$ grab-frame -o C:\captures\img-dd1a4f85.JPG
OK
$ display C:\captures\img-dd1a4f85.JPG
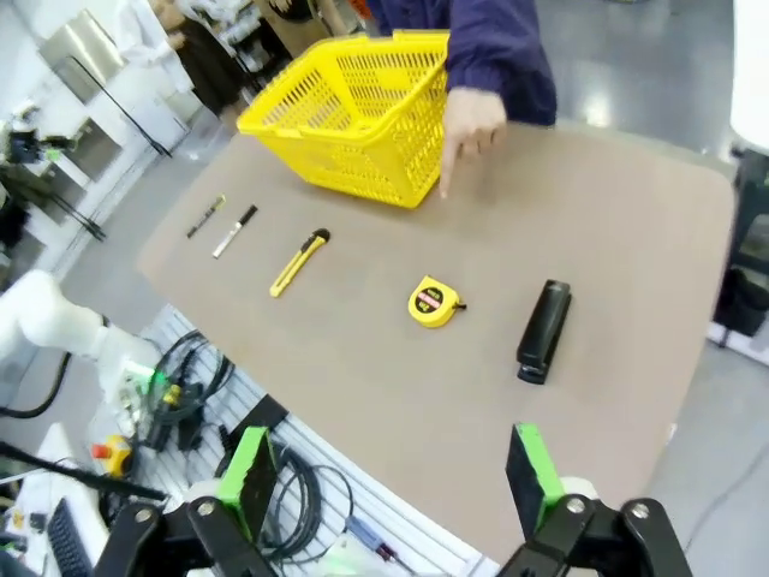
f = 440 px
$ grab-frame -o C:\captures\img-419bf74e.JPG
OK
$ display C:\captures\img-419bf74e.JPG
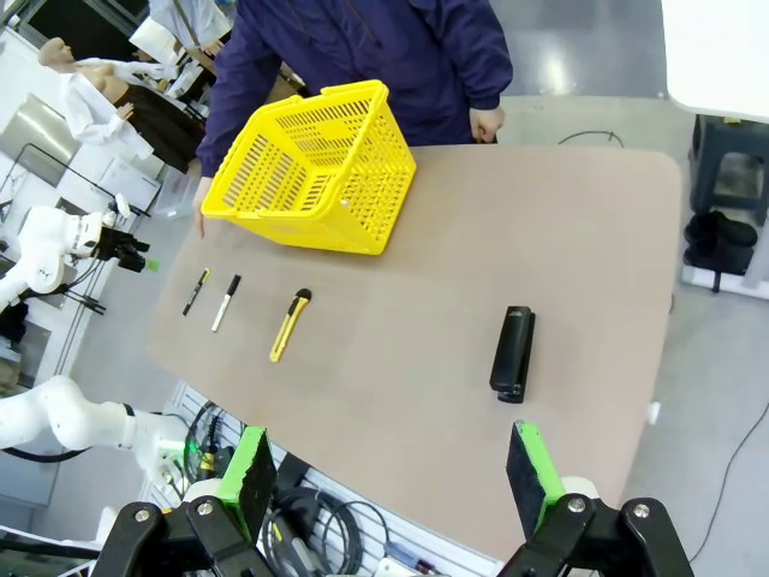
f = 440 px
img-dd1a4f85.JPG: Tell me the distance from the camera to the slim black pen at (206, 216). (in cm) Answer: About 96 centimeters.
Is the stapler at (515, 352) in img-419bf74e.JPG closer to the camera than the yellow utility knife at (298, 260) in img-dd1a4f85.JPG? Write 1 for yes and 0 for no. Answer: 1
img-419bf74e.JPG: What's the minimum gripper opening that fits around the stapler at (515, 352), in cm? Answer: About 4 centimeters.
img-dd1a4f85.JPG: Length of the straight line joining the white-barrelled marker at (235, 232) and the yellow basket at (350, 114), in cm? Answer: About 34 centimeters.
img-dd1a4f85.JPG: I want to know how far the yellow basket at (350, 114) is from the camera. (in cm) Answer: About 85 centimeters.
